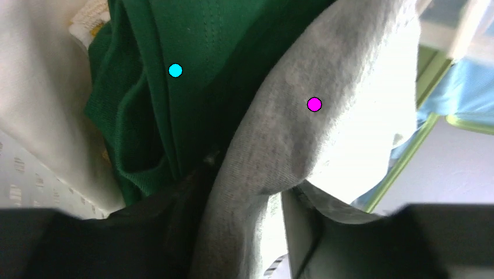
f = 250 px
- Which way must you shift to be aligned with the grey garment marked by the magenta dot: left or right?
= right
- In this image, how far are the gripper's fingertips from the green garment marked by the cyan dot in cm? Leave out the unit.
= 7.7
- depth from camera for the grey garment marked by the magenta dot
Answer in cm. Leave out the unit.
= 9.5
